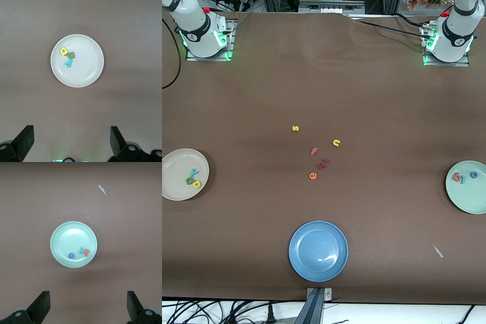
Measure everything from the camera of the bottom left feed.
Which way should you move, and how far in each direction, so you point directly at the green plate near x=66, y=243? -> Left by 12.5 cm; up by 3.1 cm
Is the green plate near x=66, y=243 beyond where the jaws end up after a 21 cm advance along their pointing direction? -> Yep
